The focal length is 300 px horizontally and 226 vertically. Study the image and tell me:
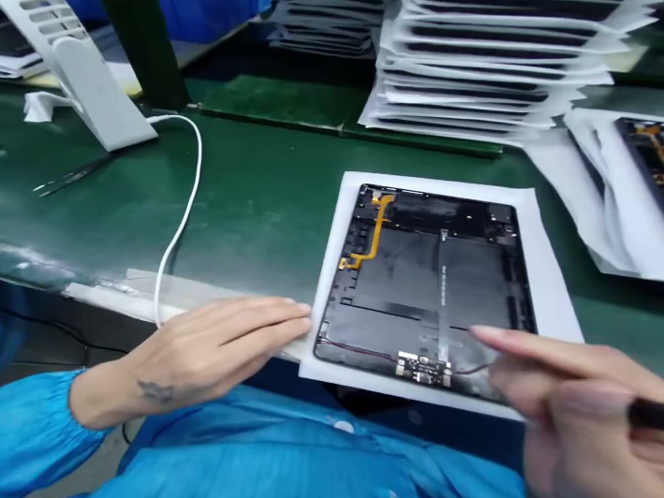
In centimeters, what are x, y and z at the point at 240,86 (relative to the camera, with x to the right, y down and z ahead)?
(-14.5, -33.7, 43.6)

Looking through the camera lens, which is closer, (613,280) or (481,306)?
(481,306)

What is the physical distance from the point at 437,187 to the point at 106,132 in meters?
0.383

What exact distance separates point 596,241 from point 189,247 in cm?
36.2

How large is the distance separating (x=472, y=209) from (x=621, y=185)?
11.9 cm

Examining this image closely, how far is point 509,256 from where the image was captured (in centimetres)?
30.6

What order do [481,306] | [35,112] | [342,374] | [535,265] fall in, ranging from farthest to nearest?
[35,112]
[535,265]
[481,306]
[342,374]

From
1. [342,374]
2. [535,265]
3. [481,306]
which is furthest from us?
[535,265]

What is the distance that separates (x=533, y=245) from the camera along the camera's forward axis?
31.4cm

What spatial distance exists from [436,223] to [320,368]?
20.9cm

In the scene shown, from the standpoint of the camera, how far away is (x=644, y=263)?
267 millimetres

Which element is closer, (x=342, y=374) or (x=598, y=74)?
(x=342, y=374)

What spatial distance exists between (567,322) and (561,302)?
0.021 meters

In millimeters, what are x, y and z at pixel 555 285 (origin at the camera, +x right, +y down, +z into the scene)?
(179, 40, 290)

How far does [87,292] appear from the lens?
0.218m

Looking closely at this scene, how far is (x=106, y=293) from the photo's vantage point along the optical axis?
0.221 m

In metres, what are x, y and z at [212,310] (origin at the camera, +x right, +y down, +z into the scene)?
(-0.085, 0.057, 0.196)

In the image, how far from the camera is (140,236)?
263 millimetres

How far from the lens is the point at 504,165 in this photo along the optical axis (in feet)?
1.348

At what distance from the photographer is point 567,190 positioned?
35.1 cm

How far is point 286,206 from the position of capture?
311 millimetres

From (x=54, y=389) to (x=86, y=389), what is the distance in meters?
0.022

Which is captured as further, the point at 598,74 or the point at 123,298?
the point at 598,74
